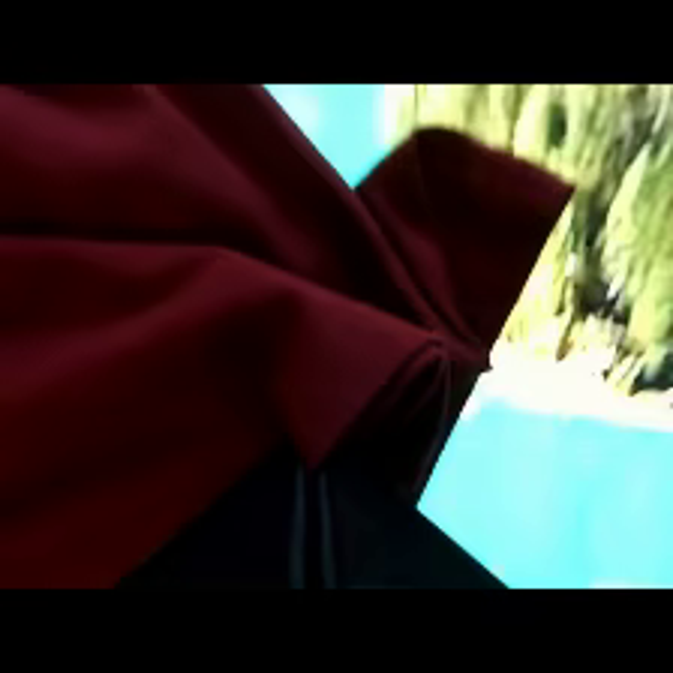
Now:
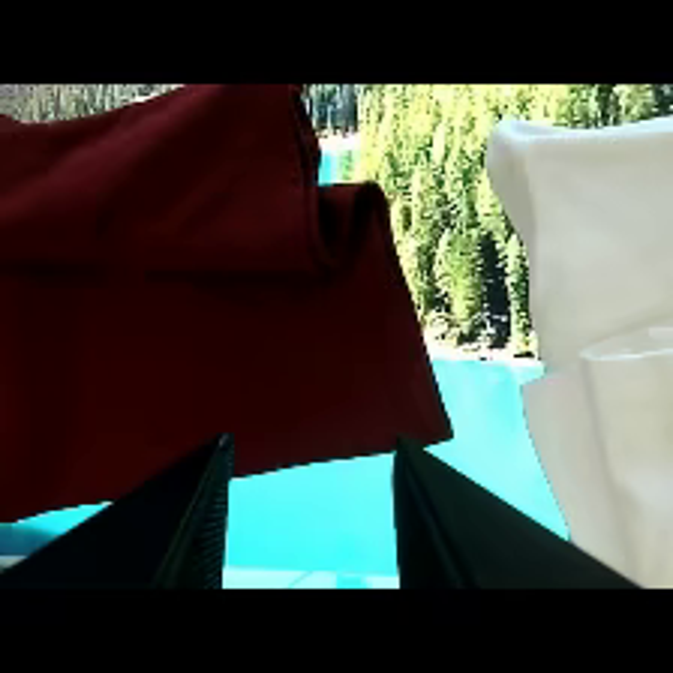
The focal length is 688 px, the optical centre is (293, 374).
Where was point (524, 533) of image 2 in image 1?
on the gripper
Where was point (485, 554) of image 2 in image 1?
on the gripper
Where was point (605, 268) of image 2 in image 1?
out of view
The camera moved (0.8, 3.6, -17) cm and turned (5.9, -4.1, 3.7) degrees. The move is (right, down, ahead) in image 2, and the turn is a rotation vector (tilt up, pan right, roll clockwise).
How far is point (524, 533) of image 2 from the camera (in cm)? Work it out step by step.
In image 1: it moves with the camera, so can't triangulate
Estimated depth ≈ 14.7 cm
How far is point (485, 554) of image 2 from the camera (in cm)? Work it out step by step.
In image 1: it moves with the camera, so can't triangulate
Estimated depth ≈ 14.6 cm
